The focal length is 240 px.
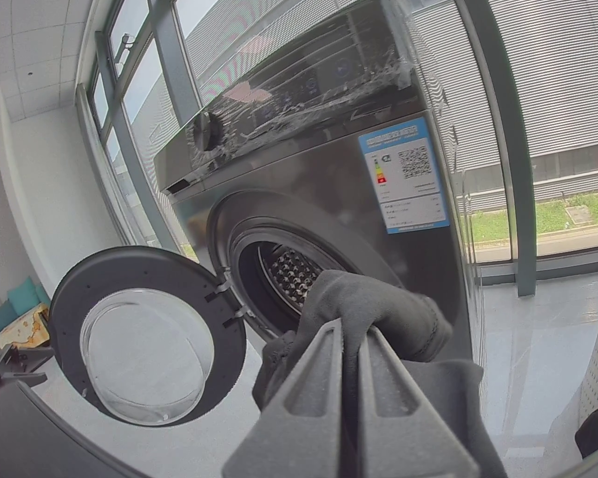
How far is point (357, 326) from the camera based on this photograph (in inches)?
3.42

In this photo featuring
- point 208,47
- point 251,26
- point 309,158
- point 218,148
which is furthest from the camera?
point 208,47

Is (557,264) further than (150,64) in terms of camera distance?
No

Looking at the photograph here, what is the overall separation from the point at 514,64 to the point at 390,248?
2.452 ft

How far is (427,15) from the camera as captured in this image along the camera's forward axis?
470mm

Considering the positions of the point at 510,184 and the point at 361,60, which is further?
the point at 510,184

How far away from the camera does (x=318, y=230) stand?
1.040 feet

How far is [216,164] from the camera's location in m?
0.357

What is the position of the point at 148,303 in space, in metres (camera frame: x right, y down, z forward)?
(-0.311, 0.140, 0.471)

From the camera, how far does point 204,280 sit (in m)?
0.524

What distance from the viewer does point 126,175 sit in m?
2.774

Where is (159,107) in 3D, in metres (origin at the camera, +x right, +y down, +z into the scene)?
(-1.135, -0.964, 1.609)

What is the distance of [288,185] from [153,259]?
0.352 meters

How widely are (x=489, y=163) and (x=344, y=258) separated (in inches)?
26.42

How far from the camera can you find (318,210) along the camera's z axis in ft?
0.964

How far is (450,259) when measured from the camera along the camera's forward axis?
0.732 feet

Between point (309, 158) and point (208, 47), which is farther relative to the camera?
point (208, 47)

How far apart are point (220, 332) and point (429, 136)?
1.861 feet

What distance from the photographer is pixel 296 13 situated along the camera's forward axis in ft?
2.339

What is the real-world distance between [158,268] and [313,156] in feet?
1.342

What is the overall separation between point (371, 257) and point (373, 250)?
1.3cm

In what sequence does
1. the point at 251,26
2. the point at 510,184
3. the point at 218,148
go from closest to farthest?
the point at 218,148 < the point at 510,184 < the point at 251,26

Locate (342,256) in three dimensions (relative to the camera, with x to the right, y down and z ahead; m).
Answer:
(0.057, 0.024, 0.318)
